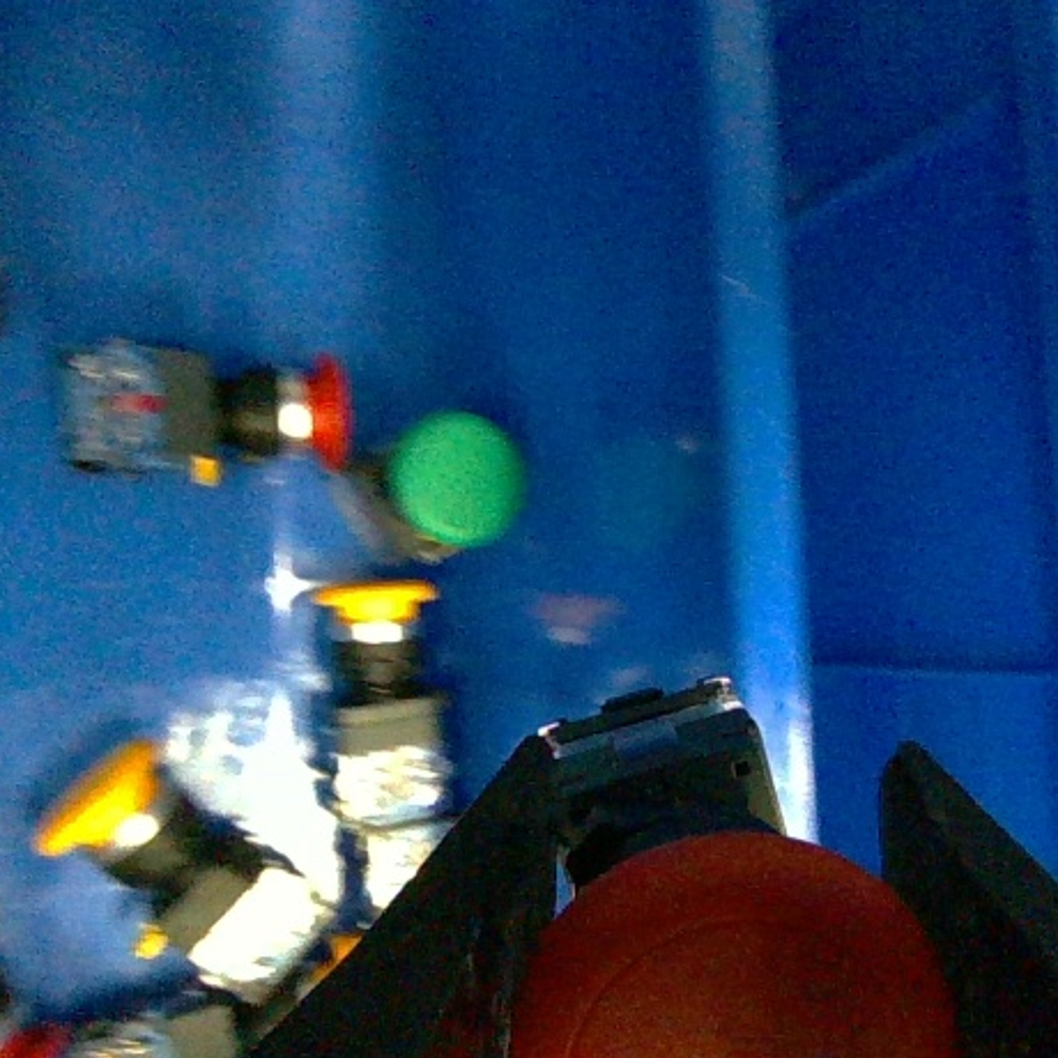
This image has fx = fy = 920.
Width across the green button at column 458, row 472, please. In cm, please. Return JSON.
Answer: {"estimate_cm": 3.7}
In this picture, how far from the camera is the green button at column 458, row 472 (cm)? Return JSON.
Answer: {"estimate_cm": 25.5}
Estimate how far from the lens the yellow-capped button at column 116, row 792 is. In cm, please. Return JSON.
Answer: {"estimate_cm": 25.2}
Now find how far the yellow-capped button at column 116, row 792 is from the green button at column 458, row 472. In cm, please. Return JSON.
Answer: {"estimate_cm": 13.0}
